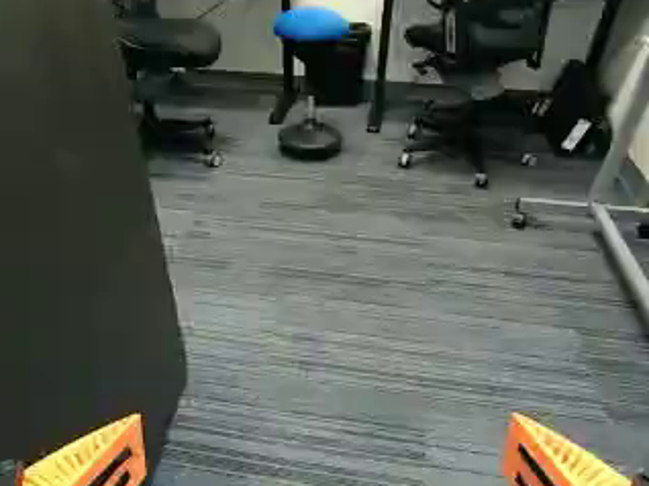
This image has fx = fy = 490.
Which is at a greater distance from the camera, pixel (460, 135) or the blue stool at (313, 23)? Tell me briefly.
Probably pixel (460, 135).

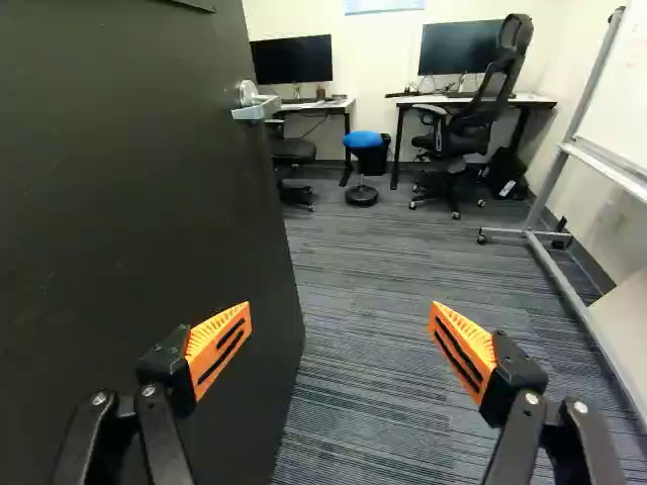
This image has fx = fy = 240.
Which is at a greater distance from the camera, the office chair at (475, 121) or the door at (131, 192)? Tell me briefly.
Probably the office chair.

